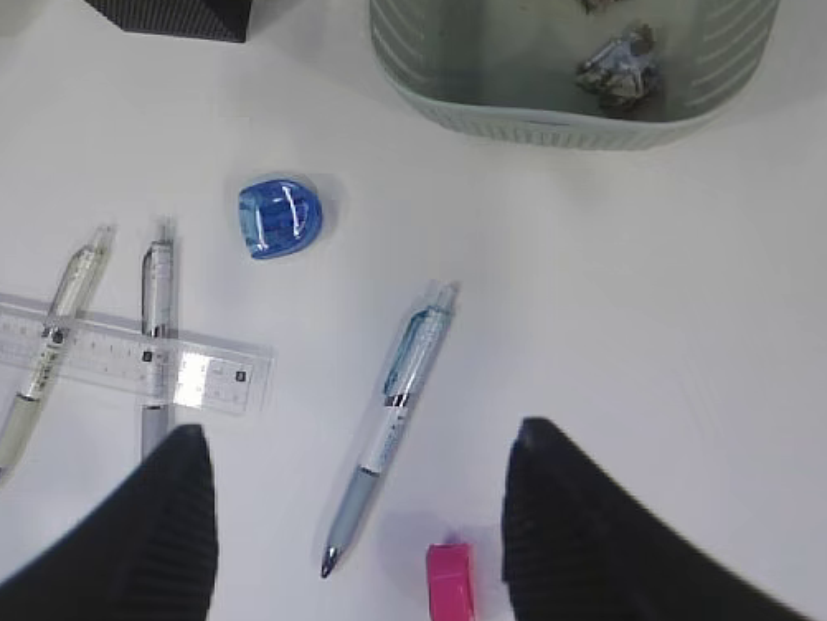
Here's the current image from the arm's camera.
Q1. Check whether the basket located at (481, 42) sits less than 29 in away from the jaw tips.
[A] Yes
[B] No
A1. A

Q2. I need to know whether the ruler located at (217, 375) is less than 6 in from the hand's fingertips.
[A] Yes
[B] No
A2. B

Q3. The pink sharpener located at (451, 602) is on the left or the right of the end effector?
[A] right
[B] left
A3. A

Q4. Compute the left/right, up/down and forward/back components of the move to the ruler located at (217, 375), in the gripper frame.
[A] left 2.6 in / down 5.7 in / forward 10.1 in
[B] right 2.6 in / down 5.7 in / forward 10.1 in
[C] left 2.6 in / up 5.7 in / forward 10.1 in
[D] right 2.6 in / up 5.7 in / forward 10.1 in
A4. A

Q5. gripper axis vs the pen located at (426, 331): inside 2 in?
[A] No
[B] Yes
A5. A

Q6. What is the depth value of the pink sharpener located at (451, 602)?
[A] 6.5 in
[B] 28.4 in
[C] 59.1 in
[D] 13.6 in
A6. D

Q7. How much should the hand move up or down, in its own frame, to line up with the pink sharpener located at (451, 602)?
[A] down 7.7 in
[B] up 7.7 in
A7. A

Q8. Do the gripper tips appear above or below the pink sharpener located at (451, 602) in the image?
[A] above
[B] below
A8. A

